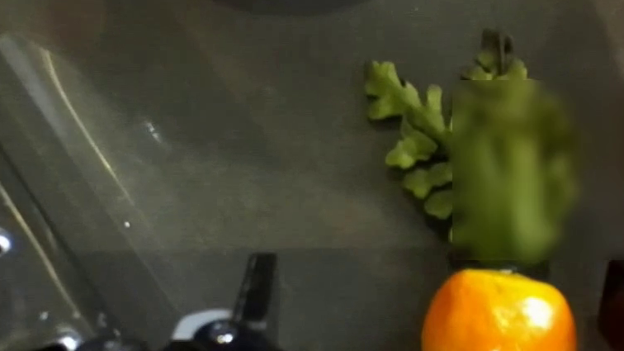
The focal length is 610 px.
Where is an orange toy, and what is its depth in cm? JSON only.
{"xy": [498, 325], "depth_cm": 15.1}
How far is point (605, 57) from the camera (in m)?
0.18
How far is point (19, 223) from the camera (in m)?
0.18
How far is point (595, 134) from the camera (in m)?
0.18
